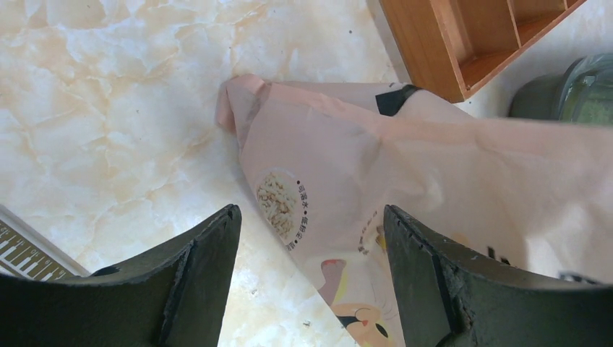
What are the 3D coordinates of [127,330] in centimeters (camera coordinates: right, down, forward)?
(-3.6, 3.1, 6.0)

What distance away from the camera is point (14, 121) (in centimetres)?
17.3

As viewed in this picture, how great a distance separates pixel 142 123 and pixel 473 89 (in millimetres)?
258

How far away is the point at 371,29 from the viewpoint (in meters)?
0.268

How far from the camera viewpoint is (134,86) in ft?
0.644

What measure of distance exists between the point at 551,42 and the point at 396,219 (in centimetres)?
41.1

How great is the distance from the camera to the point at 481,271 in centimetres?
7.5

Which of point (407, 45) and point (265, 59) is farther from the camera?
point (407, 45)

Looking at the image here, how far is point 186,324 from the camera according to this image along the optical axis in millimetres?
87

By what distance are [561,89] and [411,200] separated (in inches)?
10.63

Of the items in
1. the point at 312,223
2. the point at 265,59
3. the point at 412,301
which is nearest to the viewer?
the point at 412,301

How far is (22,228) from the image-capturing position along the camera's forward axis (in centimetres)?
17.8

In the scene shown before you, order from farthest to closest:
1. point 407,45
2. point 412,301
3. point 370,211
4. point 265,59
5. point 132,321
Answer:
point 407,45 > point 265,59 > point 370,211 > point 412,301 > point 132,321

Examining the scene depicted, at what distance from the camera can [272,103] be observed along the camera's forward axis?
0.190 meters

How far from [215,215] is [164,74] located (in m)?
0.124

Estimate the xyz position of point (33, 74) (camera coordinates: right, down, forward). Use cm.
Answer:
(-15.7, -5.6, 17.4)

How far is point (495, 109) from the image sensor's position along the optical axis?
1.159 feet

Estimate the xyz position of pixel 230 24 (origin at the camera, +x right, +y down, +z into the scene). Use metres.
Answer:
(-0.057, -0.104, 0.217)

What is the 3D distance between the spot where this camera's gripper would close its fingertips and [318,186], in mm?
28

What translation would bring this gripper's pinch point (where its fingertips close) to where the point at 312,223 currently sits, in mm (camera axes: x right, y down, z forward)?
(0, 9, 30)

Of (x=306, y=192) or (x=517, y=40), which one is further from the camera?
(x=517, y=40)

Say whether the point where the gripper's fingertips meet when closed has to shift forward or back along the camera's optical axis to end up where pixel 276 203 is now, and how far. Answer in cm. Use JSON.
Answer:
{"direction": "forward", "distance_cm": 4.5}

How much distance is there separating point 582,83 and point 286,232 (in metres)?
0.323

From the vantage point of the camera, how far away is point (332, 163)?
0.168 meters

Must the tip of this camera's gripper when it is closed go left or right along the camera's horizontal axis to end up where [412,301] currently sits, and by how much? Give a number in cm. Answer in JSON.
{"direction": "right", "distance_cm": 3.5}

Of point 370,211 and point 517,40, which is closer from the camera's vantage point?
point 370,211
